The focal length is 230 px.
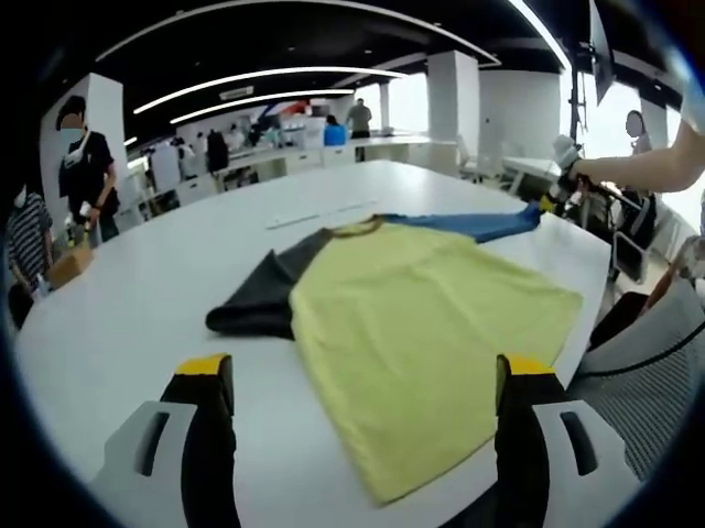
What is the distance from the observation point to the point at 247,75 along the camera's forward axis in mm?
3189

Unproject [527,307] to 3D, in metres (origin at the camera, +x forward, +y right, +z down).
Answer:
(0.248, 0.216, 0.062)

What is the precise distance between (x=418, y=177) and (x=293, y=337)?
2.532ft

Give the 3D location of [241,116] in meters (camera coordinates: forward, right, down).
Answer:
(4.650, -3.148, -3.761)

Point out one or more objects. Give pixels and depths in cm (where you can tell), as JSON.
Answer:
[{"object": "dark grey sleeve", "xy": [269, 292], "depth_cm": 28.8}, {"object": "blue sleeve", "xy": [479, 226], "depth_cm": 42.9}, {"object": "white table", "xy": [131, 307]}]

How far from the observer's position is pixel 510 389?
66mm

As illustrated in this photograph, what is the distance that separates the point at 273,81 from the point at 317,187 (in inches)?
233.09

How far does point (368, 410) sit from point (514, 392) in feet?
0.47

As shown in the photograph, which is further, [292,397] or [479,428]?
[292,397]

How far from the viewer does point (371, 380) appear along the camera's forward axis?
0.20 metres

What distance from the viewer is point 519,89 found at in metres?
2.60

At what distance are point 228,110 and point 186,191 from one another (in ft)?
15.32

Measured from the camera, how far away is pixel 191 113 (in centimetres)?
390.0

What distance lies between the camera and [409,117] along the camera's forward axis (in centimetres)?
478.6

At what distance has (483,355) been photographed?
0.20 metres

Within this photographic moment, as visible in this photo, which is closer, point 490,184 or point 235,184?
point 490,184

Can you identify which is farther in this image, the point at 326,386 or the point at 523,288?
the point at 523,288

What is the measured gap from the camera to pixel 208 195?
1.87 meters
